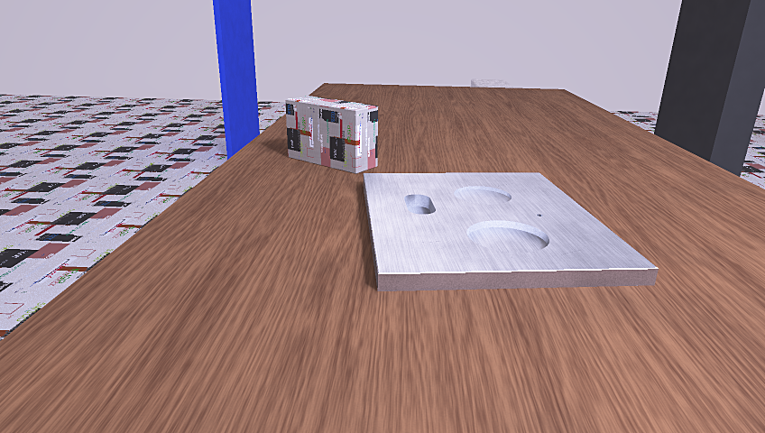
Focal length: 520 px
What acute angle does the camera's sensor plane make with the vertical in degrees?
21 degrees
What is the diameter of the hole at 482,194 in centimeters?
4 centimeters
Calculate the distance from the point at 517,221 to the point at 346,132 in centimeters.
20 centimeters
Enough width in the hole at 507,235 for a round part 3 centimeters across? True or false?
True
